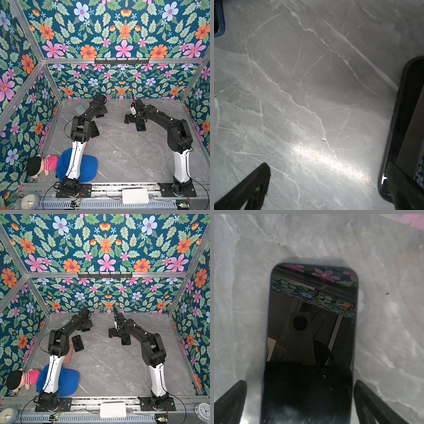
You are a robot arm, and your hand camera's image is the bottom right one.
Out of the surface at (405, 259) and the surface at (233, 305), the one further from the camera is the surface at (405, 259).
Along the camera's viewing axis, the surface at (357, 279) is 111 millimeters out.
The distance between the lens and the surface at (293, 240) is 106 millimeters.
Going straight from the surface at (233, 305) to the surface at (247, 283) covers 22 millimeters.
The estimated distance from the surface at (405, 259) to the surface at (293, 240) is 106 millimeters.
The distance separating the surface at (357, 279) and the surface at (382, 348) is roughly 63 millimeters.
